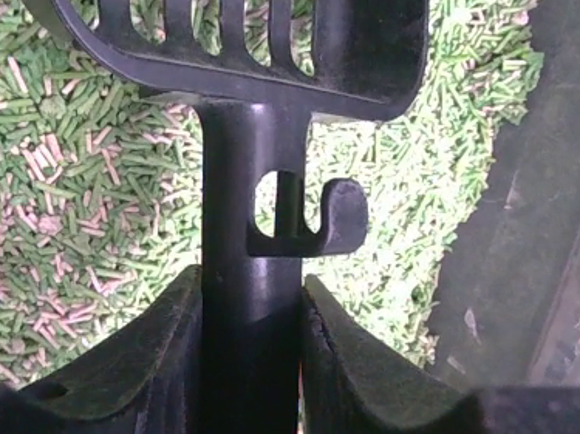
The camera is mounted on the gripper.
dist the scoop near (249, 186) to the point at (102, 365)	2 inches.
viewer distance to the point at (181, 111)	6 inches.
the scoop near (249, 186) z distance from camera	5 inches.
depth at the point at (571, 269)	9 inches.
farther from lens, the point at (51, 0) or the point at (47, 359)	The point at (47, 359).
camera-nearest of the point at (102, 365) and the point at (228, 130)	The point at (102, 365).
